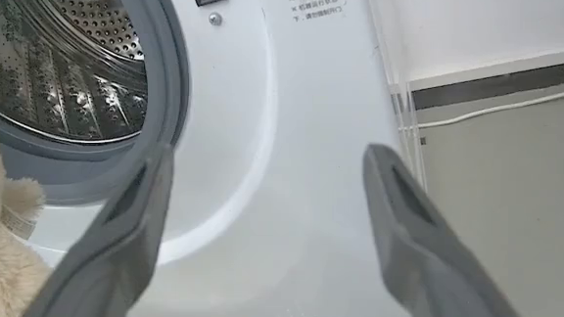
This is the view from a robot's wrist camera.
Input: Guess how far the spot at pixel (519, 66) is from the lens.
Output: The camera is 850 mm from the spot at pixel (519, 66).
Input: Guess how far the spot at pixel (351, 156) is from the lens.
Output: Close to 348 mm.
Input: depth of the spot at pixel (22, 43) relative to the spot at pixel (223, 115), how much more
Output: Roughly 122 mm farther from the camera.
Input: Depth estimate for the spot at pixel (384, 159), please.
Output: The depth is 103 mm.
